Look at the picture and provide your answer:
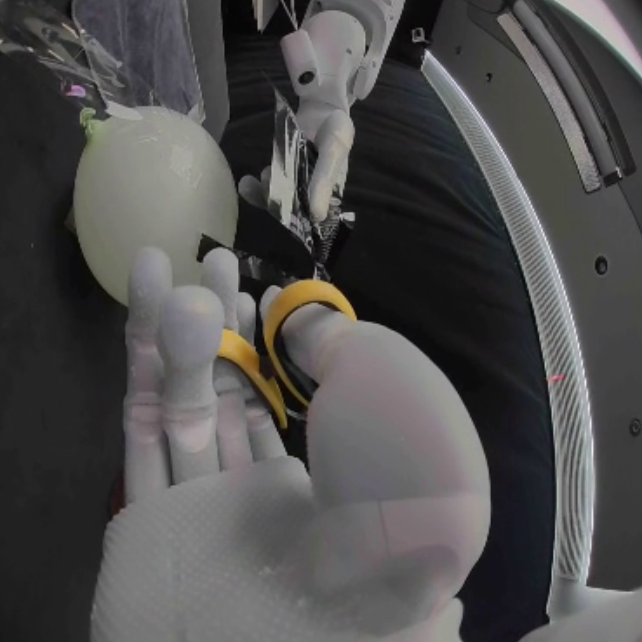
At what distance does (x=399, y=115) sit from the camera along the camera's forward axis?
1.46 meters

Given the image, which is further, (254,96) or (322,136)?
(254,96)

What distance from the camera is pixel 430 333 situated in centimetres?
95.3

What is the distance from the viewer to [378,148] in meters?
1.26

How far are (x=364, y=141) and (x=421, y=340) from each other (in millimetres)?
982

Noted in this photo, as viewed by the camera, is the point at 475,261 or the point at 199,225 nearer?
the point at 199,225

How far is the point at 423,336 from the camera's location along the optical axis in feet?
3.08

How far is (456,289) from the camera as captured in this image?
1058 millimetres

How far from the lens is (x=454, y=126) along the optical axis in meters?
1.63

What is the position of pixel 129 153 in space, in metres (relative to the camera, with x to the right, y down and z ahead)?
(-0.131, -0.100, 0.116)

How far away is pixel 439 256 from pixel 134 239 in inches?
48.24

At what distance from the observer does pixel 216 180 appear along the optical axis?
17.4cm

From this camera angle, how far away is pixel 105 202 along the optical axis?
116mm

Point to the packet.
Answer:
(303, 178)

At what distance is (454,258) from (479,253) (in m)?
0.22

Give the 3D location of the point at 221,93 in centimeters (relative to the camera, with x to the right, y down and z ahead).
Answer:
(-25.8, -51.8, 50.6)

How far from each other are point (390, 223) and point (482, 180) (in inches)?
41.90
